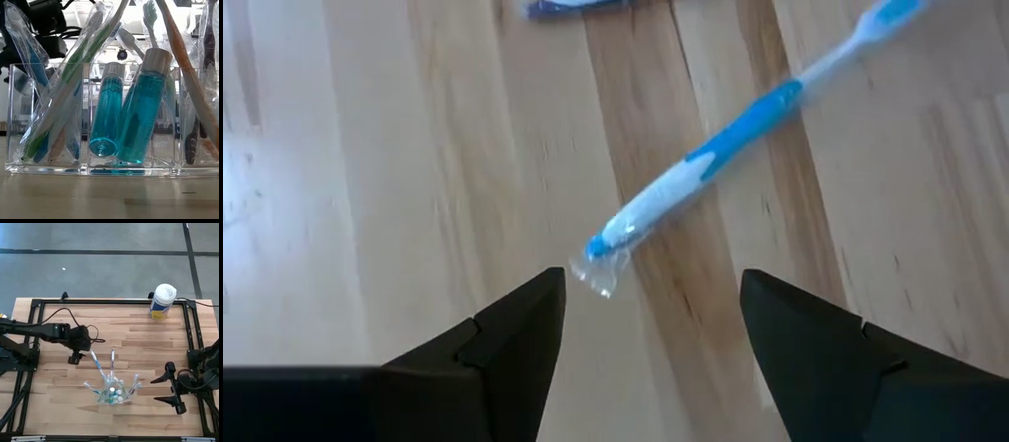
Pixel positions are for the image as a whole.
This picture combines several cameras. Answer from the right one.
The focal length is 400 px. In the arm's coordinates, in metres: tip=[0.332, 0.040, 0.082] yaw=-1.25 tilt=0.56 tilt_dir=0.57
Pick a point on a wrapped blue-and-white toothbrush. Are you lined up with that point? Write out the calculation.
Wrapped blue-and-white toothbrush: pixel (715, 166)
Going straight down, the gripper lands at: (666, 296)
Offset right in the image ≈ 0.024 m
Offset up in the image ≈ 0.056 m
Image right, in the arm's axes = (cos(yaw), sin(yaw)) = (cos(-1.25), sin(-1.25)) = (0.315, -0.949)
Image up, in the arm's axes = (-sin(yaw), cos(yaw)) = (0.949, 0.315)
Move = offset right × image right + offset up × image up = 0.024 × (0.315, -0.949) + 0.056 × (0.949, 0.315) = (0.061, -0.005) m
Target = tip + move = (0.332, 0.040) + (0.061, -0.005) = (0.393, 0.035) m
Distance to move = √(0.061² + (-0.005)²) = 0.061 m
Lined up (within 0.02 m)? 0.061 ≥ 0.02, so no
